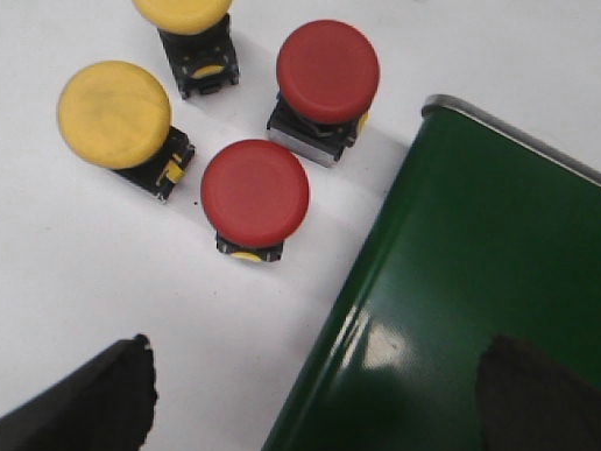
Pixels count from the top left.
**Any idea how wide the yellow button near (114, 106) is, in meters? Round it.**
0.04 meters

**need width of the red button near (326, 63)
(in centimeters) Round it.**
4 centimeters

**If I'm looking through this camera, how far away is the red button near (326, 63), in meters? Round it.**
0.21 meters

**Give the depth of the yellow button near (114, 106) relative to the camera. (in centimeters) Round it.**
20 centimeters

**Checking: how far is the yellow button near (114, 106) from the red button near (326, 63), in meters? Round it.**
0.08 meters

